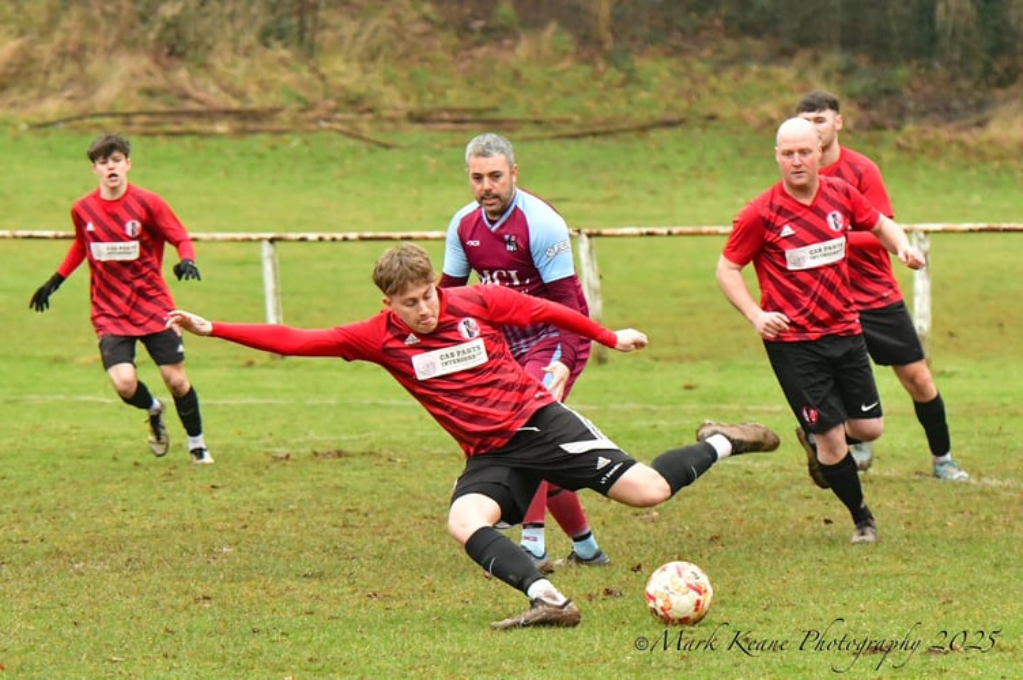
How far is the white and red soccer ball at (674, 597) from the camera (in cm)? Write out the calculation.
Edge pixels: (644, 593), (713, 593)
True size ≈ 28.4 cm
Size in pixels = 713 − 644 = 69 px
Focal length ≈ 3400 px
Distance from the camera = focal length × true size ÷ size in pixels = 3400 × 28.4 ÷ 69 = 1399.4 cm
